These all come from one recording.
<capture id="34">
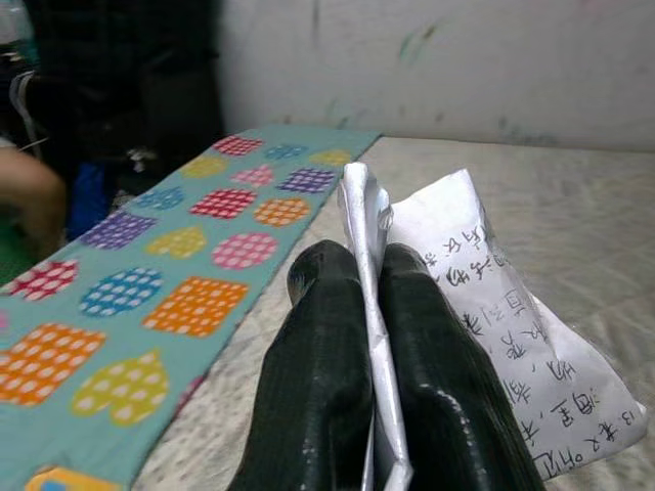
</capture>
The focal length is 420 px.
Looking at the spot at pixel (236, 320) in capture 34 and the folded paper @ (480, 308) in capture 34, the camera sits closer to the folded paper @ (480, 308) in capture 34.
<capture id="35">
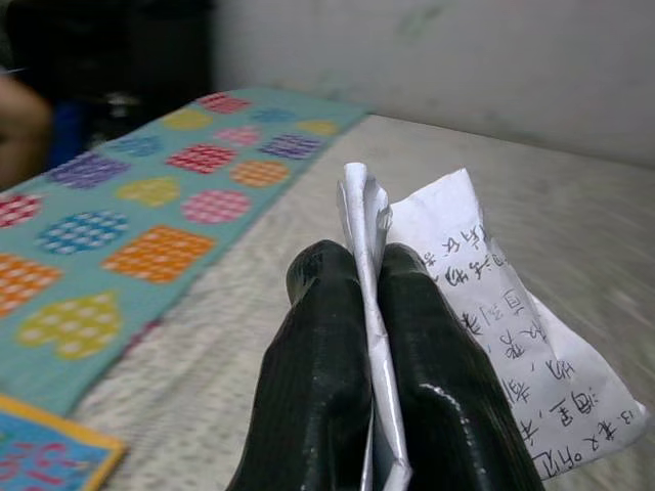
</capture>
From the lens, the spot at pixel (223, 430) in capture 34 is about 49 cm away.
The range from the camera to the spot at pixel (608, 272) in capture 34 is 70 cm.
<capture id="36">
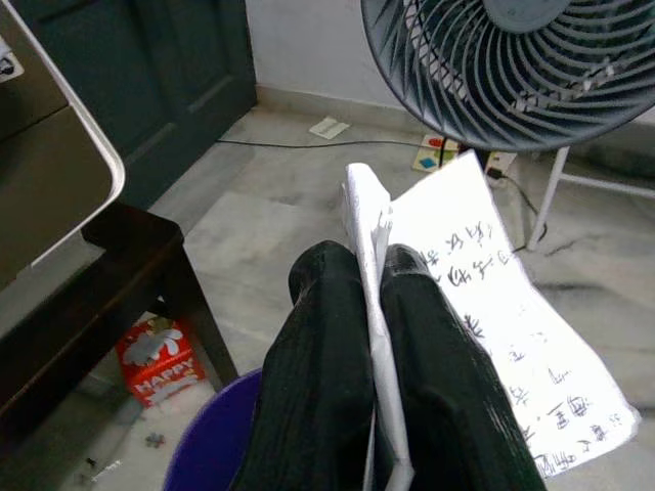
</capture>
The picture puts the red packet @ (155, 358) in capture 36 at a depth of 73 cm.
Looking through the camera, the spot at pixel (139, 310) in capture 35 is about 57 cm away.
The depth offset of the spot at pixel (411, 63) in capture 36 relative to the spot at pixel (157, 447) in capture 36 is -39 cm.
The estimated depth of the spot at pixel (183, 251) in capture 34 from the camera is 83 cm.
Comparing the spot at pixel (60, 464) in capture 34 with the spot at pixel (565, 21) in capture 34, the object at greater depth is the spot at pixel (565, 21) in capture 34.
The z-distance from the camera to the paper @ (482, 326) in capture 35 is 11 cm.
